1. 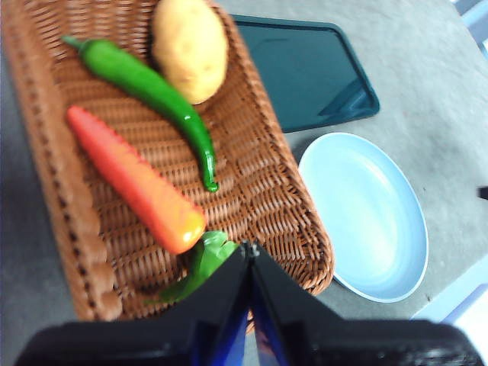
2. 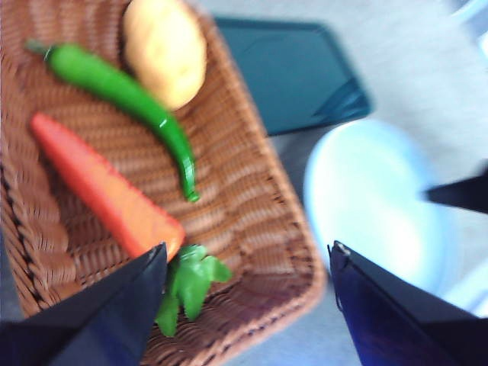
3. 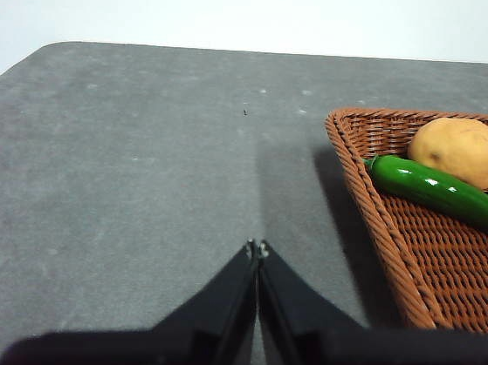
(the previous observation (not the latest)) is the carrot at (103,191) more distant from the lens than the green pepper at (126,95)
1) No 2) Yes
1
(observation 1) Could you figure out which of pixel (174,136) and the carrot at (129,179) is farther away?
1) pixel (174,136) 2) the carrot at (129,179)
1
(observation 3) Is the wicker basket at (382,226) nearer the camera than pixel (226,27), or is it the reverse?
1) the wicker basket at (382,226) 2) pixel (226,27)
1
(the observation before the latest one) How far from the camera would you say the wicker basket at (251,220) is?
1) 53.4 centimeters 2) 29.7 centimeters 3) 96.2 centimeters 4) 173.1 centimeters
2
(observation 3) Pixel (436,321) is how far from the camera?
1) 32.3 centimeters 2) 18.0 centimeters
2
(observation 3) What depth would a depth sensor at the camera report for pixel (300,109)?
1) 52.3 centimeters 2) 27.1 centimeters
1
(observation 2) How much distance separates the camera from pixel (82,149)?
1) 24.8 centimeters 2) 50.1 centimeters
1
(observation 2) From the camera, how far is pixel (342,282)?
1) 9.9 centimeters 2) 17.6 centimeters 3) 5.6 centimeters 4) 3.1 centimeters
1
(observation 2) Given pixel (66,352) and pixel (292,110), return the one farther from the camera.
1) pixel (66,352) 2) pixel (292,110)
2
